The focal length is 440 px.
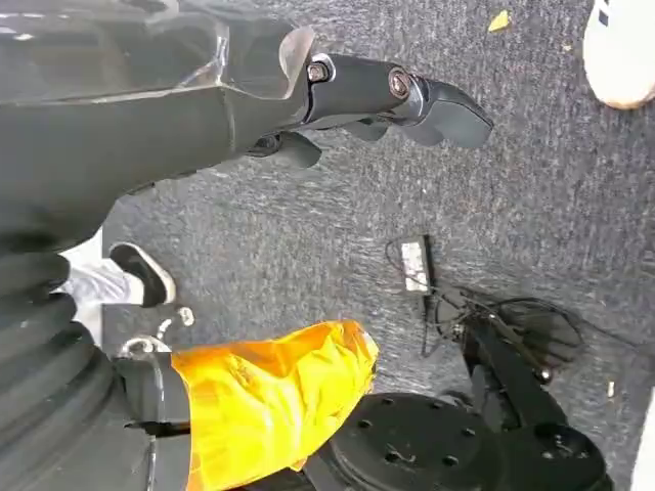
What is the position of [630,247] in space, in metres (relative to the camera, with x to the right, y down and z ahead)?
(0.446, 0.002, 0.596)

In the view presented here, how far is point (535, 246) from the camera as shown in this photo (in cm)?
67.6

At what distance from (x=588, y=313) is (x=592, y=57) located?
377mm

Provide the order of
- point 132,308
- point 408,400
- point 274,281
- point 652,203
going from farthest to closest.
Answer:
point 132,308 > point 274,281 > point 652,203 > point 408,400

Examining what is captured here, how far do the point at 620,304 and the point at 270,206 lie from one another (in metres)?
0.703

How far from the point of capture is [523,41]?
0.658 meters

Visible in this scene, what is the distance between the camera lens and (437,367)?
801 millimetres

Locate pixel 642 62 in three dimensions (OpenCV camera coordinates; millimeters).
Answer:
(417, -243, 535)

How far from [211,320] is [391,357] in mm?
509

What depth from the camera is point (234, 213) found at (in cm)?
106.0

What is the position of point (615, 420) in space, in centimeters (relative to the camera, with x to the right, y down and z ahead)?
(44.8, 27.5, 63.1)

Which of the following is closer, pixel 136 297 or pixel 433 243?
pixel 433 243

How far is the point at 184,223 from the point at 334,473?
100.2 cm

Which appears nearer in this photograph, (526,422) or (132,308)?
(526,422)

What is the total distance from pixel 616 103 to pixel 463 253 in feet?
1.063

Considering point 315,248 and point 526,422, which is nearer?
point 526,422

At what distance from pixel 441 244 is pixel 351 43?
16.49 inches

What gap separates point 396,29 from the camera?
778 millimetres

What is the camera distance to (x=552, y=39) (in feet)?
2.081

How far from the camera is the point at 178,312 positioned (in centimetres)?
120.8

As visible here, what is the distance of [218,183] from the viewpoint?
1079mm

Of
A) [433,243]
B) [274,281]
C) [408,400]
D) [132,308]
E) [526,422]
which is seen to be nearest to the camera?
[408,400]

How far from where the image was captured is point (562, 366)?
66.6 cm
